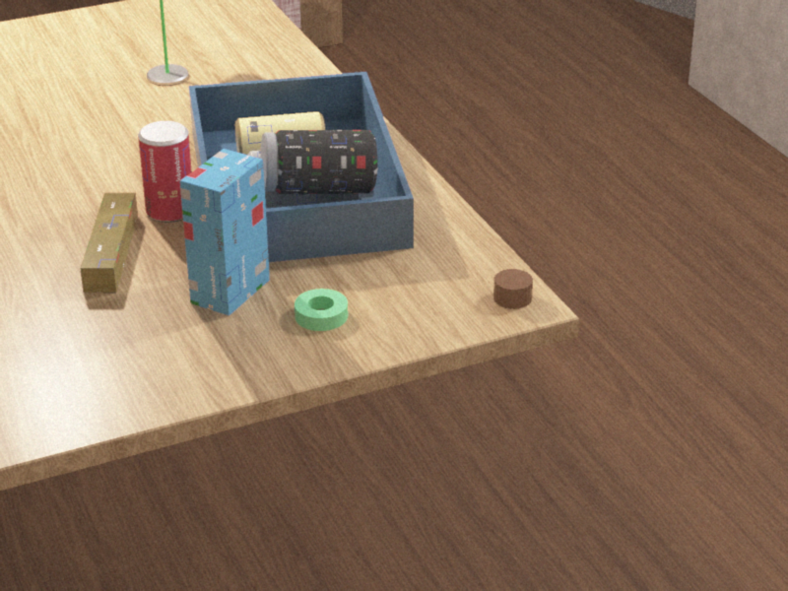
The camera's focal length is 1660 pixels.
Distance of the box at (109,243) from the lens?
2.10 m

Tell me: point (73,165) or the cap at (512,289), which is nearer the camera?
The cap at (512,289)

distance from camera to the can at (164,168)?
2.17 m

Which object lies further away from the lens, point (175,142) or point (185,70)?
Point (185,70)

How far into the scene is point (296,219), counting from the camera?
2.10 m

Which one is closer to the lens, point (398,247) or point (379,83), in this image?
Point (398,247)

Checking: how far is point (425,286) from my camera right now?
2.08 m

